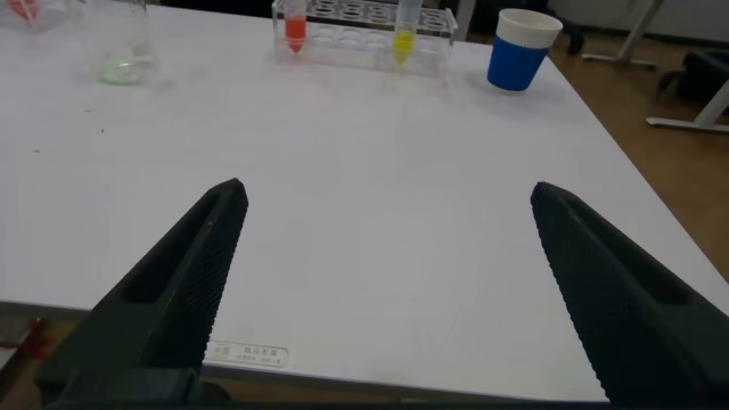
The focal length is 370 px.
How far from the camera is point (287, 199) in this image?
0.320 meters

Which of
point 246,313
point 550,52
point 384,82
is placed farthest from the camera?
point 550,52

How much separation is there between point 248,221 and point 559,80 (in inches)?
20.17

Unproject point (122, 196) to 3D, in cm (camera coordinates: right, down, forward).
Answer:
(-19.8, -1.0, 30.4)

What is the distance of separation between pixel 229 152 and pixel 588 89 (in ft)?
8.528

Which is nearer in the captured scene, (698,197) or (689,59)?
(698,197)

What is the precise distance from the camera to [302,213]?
0.310 meters

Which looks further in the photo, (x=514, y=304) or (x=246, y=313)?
(x=514, y=304)

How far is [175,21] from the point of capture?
584mm

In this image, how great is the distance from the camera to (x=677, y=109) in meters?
2.226

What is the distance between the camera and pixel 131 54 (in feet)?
1.352

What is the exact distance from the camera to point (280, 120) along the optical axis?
40.9 centimetres

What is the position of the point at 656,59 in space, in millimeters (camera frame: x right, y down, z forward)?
(2302, -1164, 2854)

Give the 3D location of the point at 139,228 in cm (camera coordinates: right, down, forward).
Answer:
(-17.0, 1.5, 28.2)

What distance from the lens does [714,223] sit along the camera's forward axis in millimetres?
1491

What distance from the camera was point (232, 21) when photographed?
1.982 feet

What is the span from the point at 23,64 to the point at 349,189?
43.9 cm

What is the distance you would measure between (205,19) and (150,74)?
0.211 meters

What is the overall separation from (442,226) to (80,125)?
367 millimetres

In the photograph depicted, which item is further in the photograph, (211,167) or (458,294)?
(211,167)

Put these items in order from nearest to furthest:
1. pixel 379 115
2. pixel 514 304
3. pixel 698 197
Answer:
pixel 514 304 → pixel 379 115 → pixel 698 197

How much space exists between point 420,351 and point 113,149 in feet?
1.075

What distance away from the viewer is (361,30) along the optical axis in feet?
1.880
